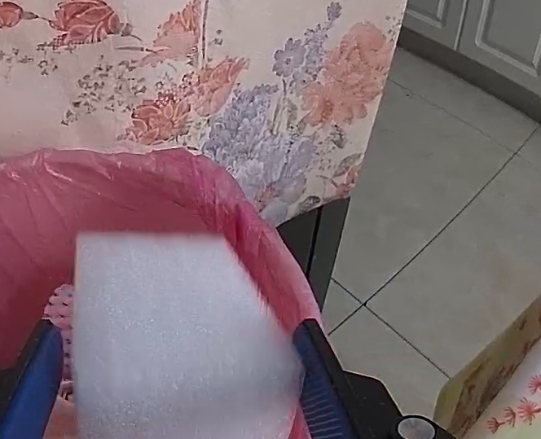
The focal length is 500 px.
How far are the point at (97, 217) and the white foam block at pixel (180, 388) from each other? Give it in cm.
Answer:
Roughly 18.2 centimetres.
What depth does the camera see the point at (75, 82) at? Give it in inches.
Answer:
Roughly 11.2 inches.
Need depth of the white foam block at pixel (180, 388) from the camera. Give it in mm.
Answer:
Roughly 97 millimetres.
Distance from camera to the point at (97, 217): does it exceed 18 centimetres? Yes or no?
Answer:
Yes.
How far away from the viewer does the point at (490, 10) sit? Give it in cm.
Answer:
Roughly 143.9 centimetres.
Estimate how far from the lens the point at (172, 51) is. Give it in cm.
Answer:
Roughly 31.0 centimetres.
